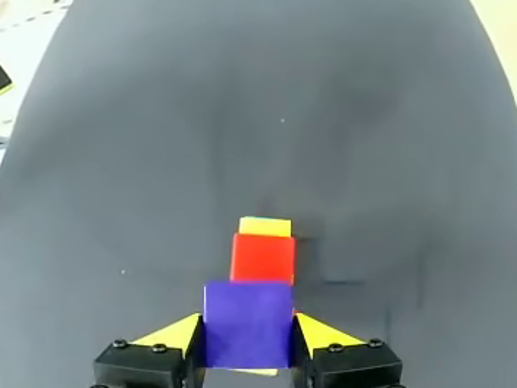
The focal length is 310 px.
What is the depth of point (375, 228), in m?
0.264
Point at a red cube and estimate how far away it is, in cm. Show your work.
Location: (265, 259)
Endpoints: (232, 257), (294, 260)
Apparent size = sqrt((294 - 232)^2 + (260 - 257)^2) = 62 px
Real size: about 2.9 cm
Distance = focal length * real size / apparent size = 310 * 2.9 / 62 = 14.5 cm
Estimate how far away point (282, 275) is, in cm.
14.4
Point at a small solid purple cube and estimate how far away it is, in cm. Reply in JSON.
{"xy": [247, 315], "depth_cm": 9.8}
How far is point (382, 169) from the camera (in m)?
0.277
